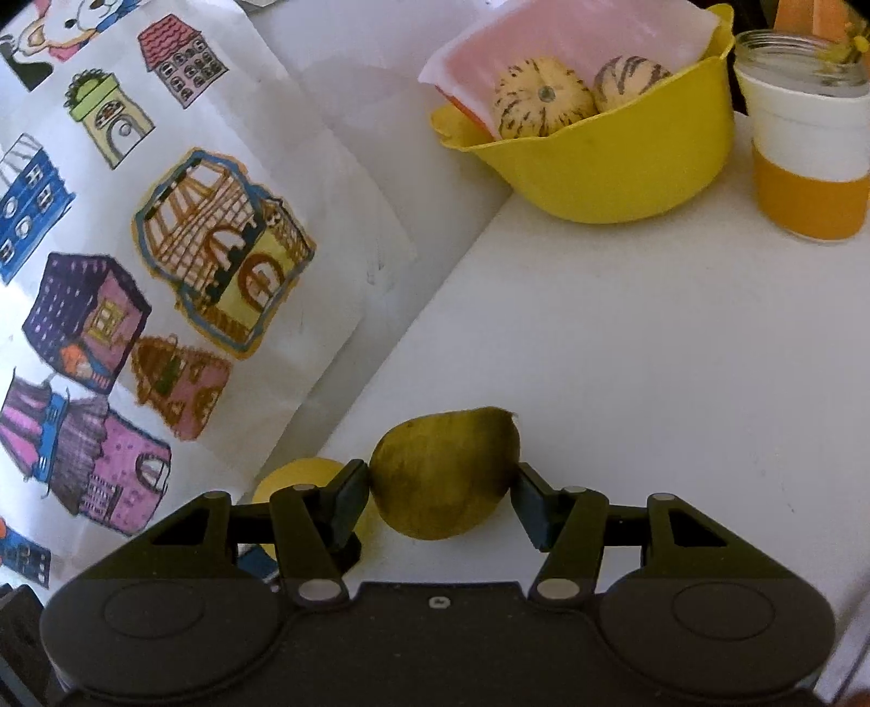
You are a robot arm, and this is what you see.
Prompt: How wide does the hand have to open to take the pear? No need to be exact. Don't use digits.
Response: Forty-eight millimetres.

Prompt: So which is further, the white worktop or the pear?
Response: The white worktop.

